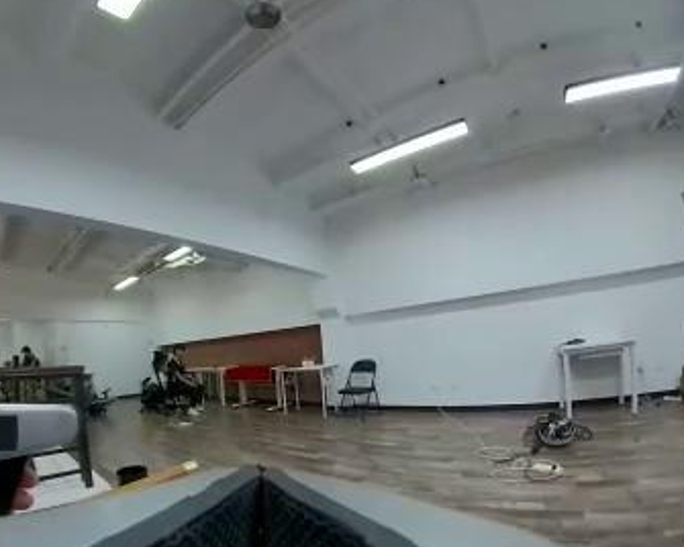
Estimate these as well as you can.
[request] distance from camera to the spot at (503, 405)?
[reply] Roughly 3.679 metres
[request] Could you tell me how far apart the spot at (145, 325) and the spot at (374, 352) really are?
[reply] Roughly 5.216 metres
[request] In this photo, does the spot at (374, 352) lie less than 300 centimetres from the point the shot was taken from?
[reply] Nope
